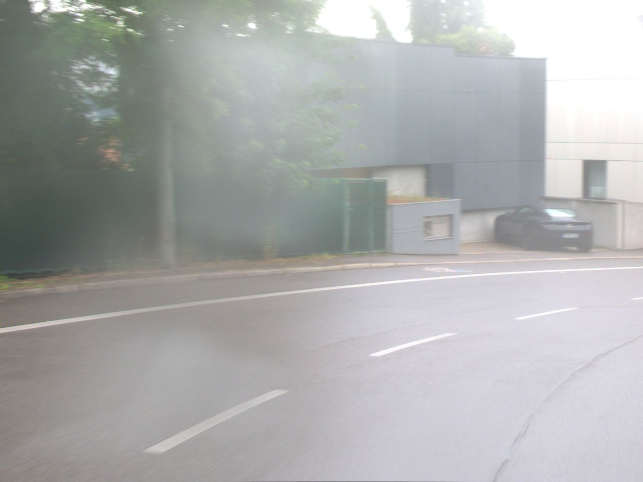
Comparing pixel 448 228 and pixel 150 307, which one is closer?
pixel 150 307

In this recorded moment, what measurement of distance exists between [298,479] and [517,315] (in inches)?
494

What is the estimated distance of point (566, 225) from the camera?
38409mm

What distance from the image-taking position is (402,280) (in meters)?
25.7

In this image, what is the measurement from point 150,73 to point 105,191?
2.16 meters

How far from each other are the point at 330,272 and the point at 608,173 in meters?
25.1

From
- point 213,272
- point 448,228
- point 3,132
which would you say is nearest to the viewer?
point 3,132

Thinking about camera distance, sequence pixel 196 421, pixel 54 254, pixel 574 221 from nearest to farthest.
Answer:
1. pixel 196 421
2. pixel 54 254
3. pixel 574 221

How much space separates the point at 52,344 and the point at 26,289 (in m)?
5.47

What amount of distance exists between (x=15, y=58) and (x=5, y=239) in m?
2.77

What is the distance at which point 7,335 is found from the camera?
14540mm

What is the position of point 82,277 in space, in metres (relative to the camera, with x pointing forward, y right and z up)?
(22.65, -3.91, -0.59)

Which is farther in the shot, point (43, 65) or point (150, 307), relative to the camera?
point (43, 65)

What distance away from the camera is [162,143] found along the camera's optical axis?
1036 inches

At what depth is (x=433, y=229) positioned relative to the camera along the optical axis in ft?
111

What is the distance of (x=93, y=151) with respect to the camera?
27210 mm

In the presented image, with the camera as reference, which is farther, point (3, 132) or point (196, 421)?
point (3, 132)

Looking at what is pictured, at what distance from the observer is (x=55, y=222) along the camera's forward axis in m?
22.6

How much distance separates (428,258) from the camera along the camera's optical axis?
3188 centimetres

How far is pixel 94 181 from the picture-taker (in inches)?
924

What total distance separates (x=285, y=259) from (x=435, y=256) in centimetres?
543

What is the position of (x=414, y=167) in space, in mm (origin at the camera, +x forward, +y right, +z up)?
(39654, 2672, 2108)

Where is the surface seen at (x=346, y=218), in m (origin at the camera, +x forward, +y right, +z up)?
(31.06, 0.57, 0.51)
